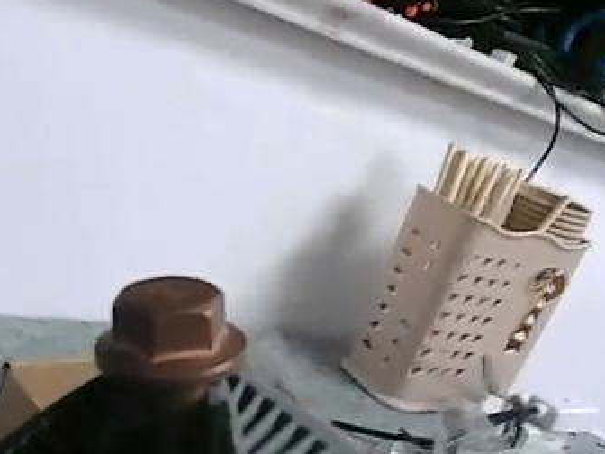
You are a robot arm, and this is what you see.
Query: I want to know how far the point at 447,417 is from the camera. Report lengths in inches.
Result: 23.4 inches
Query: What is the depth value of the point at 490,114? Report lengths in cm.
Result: 73.8 centimeters
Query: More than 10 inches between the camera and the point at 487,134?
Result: Yes
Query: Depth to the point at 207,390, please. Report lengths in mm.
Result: 117 millimeters
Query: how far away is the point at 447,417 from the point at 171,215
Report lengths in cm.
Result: 24.3 centimeters
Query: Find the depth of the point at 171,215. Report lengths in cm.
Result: 57.8 centimeters
